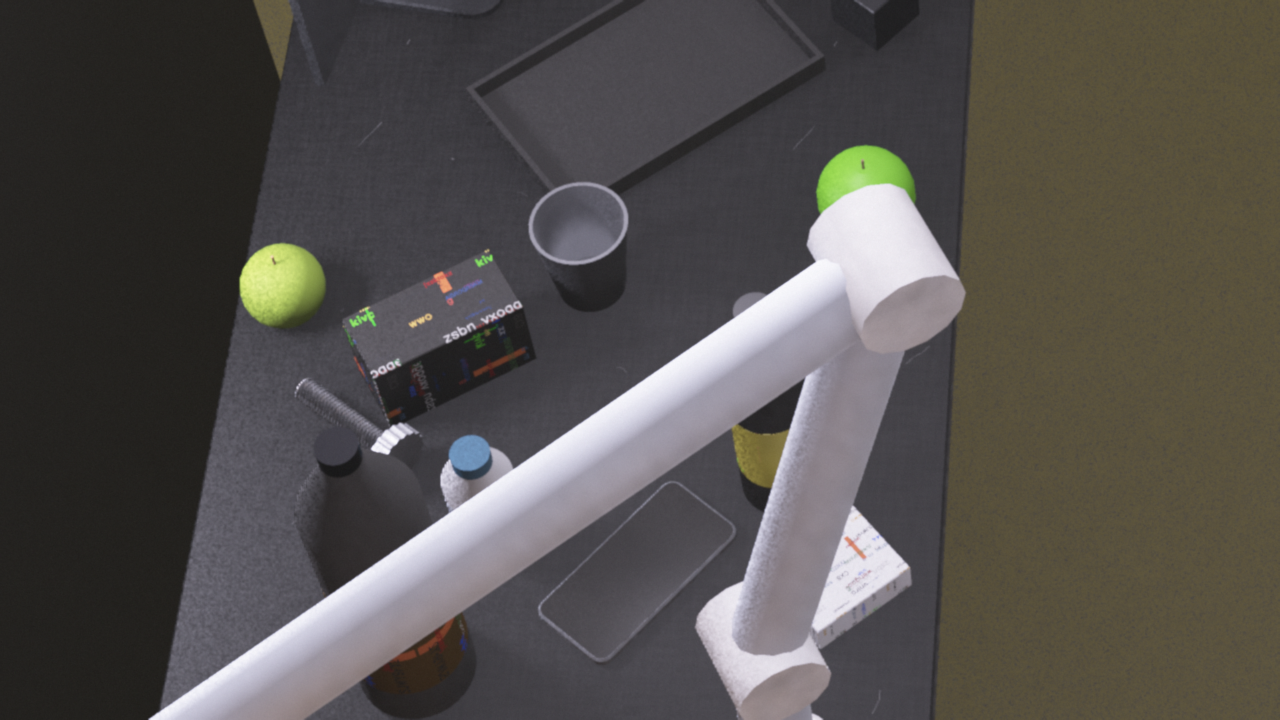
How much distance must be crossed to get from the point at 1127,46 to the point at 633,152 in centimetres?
122.4

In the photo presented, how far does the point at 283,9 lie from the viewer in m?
3.92

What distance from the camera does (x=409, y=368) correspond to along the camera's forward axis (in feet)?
8.24

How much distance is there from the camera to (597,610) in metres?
2.44

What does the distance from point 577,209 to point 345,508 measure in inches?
17.97

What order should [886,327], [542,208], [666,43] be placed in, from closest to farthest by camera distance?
[886,327], [542,208], [666,43]

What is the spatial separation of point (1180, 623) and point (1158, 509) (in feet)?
0.44

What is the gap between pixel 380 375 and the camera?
250.2 centimetres

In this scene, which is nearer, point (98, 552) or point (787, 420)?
point (787, 420)

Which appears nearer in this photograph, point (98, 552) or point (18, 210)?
point (18, 210)

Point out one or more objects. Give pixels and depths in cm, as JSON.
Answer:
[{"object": "box", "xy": [440, 338], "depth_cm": 251.3}, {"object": "bolt", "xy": [366, 430], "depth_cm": 252.4}]

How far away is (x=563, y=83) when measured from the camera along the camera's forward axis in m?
2.72

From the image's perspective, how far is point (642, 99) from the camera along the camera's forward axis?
106.43 inches

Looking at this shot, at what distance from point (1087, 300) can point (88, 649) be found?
120.4 cm

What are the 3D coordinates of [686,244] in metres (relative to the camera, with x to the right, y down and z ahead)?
(0.037, -0.091, 2.624)

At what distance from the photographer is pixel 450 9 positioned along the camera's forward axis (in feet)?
9.09

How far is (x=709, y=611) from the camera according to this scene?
218.9 cm

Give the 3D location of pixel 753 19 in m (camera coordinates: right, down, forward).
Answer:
(0.093, -0.280, 2.735)
